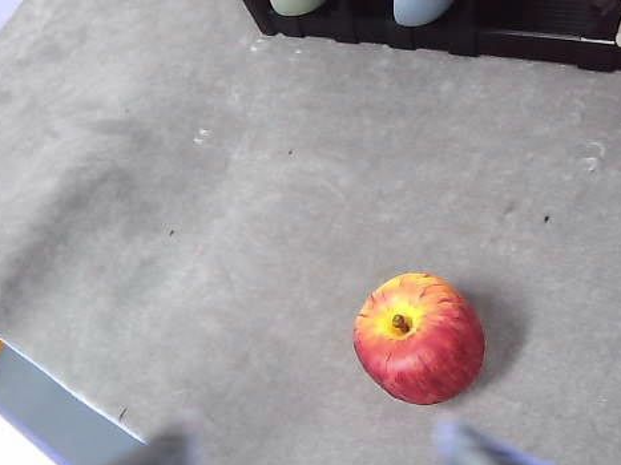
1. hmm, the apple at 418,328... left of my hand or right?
right
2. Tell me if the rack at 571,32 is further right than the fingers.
yes
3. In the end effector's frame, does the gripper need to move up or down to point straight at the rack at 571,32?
up
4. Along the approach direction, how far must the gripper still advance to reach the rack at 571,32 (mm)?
337 mm
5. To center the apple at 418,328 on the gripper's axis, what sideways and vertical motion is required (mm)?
right: 53 mm, down: 50 mm
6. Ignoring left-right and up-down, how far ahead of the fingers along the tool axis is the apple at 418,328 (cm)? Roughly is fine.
18 cm
